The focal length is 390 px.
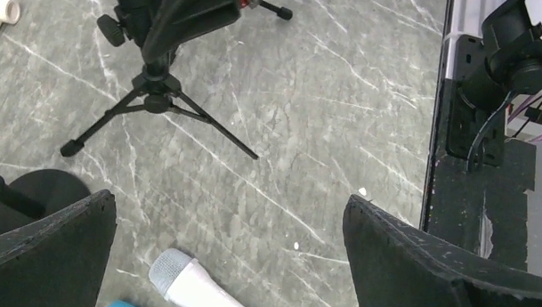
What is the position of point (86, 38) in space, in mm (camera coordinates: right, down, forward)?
(-259, -162, 524)

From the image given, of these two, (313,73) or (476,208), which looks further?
(313,73)

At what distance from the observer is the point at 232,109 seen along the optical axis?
50.1 centimetres

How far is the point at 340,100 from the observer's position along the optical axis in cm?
52.2

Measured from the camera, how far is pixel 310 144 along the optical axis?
0.49 m

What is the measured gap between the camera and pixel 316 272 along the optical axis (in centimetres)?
42.9

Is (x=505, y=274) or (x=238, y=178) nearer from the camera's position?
(x=505, y=274)

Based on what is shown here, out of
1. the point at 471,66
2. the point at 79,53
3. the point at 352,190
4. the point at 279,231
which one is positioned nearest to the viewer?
the point at 279,231

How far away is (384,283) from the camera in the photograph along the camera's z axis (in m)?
0.11

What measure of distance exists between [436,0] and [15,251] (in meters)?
0.67

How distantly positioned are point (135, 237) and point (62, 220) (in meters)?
0.34

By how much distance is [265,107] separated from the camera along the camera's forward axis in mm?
507

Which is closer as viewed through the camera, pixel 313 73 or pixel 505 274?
pixel 505 274

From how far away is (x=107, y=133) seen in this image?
470 millimetres

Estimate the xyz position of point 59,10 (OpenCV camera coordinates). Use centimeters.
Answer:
(-31.0, -21.0, 54.0)

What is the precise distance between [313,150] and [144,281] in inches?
9.89

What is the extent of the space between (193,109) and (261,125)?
0.09 meters

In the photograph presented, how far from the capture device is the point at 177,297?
36.7cm

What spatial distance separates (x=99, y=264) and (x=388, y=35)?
54.8cm

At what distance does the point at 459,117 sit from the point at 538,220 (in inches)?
6.03

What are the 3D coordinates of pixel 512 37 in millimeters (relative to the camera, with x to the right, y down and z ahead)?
(253, -122, 419)

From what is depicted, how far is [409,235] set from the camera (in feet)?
0.34

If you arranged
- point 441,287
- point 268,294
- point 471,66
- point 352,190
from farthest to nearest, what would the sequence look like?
point 471,66, point 352,190, point 268,294, point 441,287
